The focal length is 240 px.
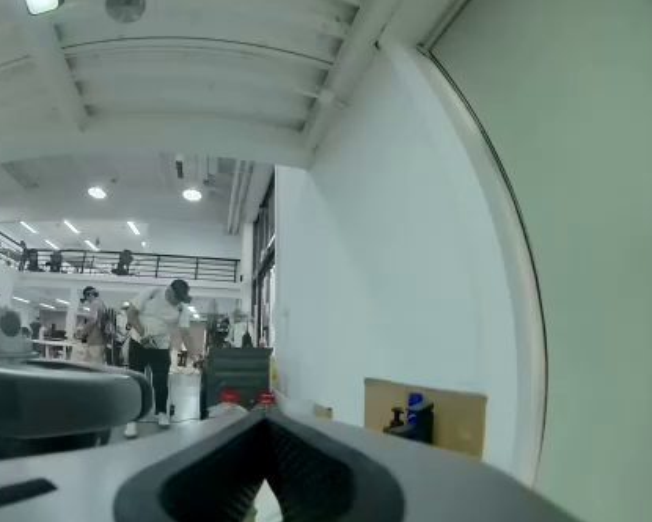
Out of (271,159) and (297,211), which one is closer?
(271,159)

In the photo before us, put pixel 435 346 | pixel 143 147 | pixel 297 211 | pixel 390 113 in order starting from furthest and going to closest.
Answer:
pixel 297 211, pixel 143 147, pixel 390 113, pixel 435 346

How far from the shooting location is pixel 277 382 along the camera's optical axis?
2.347m

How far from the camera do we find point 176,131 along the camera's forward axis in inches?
59.95

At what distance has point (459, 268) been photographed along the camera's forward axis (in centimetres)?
76.4

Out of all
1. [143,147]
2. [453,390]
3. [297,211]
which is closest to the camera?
[453,390]

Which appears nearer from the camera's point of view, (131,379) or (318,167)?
(131,379)

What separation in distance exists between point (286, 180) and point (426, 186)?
2.217 metres

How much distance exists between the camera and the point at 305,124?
6.243 feet

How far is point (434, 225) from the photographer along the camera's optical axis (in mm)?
877

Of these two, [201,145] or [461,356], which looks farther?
[201,145]

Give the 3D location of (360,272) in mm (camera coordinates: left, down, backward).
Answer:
(-183, 60, -1278)

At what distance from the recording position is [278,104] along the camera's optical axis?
171.5 cm

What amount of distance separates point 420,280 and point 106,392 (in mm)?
954

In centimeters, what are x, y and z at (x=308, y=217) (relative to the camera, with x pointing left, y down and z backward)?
(14.2, -37.5, -206.4)

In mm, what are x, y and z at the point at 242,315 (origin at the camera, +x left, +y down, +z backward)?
(699, 459, -1889)

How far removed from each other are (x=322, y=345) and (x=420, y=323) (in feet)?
2.767

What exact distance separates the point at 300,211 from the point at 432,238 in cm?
157.4

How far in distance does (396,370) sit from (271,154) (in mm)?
1786

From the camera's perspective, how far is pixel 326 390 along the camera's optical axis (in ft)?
4.607

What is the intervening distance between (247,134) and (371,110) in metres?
1.016

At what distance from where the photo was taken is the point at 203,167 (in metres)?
5.171

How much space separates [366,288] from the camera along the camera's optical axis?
120.9cm
